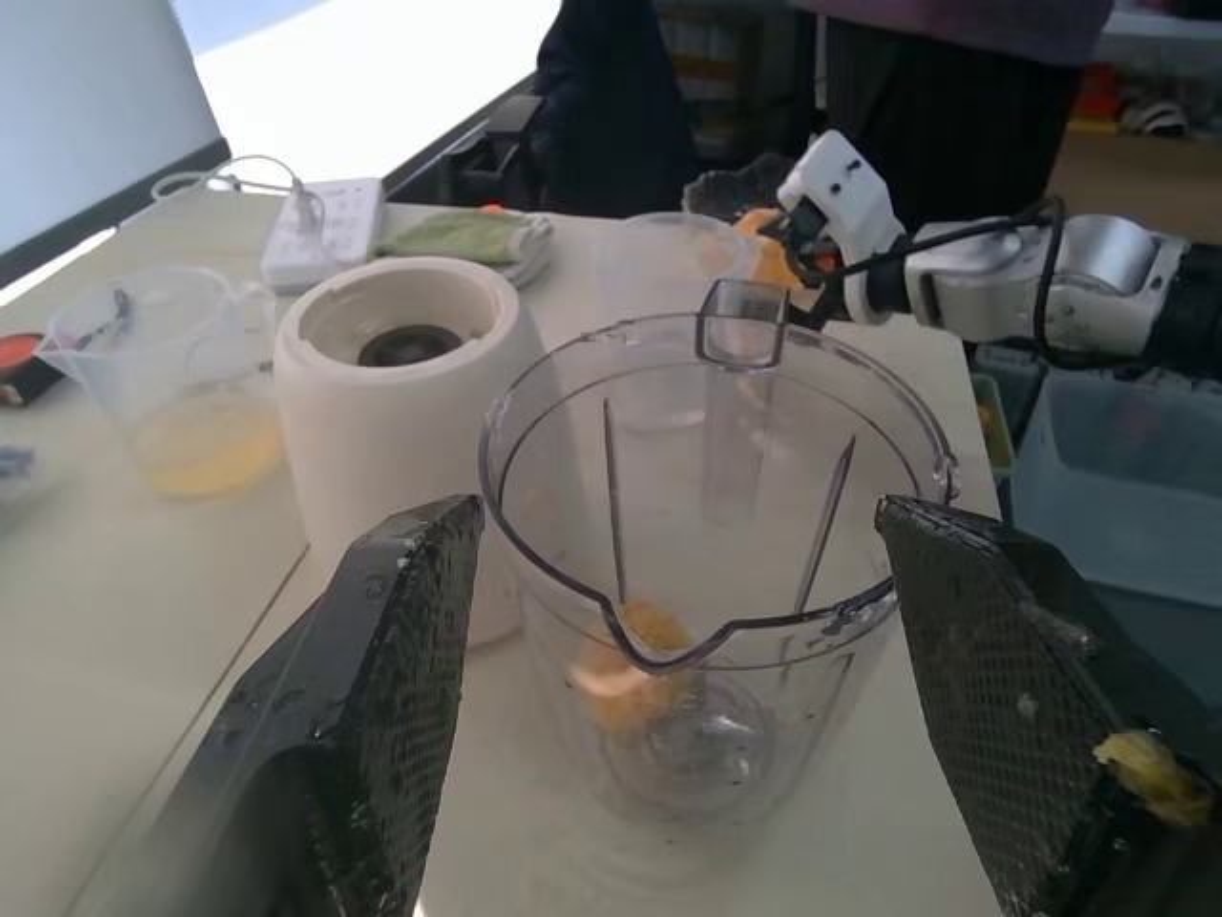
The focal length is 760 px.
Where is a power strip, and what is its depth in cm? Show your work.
Location: (298, 258)
Edges: (269, 240), (378, 232)
Span in pixels = √((378 − 269)² + (240 − 232)²) = 109 px
Real span ≈ 9.3 cm
Distance = focal length × real span / span in pixels = 760 × 9.3 / 109 = 64.8 cm
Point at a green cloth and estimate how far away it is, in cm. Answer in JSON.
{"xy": [478, 237], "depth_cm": 65.5}
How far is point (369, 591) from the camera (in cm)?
6.9
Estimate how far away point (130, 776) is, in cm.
33.1
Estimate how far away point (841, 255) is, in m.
0.45
